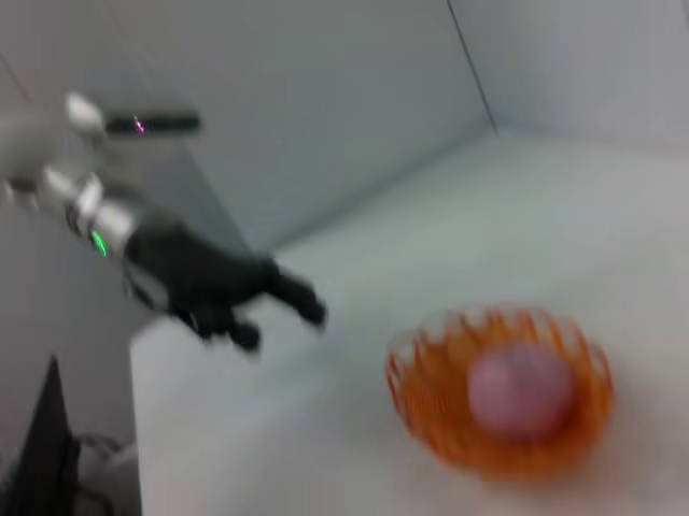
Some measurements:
Question: Which of the spot at (185, 282) or the spot at (165, 396) is the shorter distance from the camera?
Options: the spot at (165, 396) | the spot at (185, 282)
Answer: the spot at (185, 282)

Question: Which of the spot at (349, 499) or the spot at (201, 460) is the shorter distance from the camera?
Options: the spot at (349, 499) | the spot at (201, 460)
Answer: the spot at (349, 499)

Question: Which of the spot at (199, 392) or the spot at (335, 25) is the shorter distance from the camera?
Options: the spot at (199, 392) | the spot at (335, 25)
Answer: the spot at (199, 392)

Question: How far back from the lens is the spot at (214, 470)?
Options: 45.4 in | 7.9 in | 14.2 in | 25.4 in
Answer: 25.4 in

Question: how far between the spot at (165, 396) and the spot at (201, 460)
Options: 7.0 in | 4.3 in | 2.6 in
Answer: 7.0 in

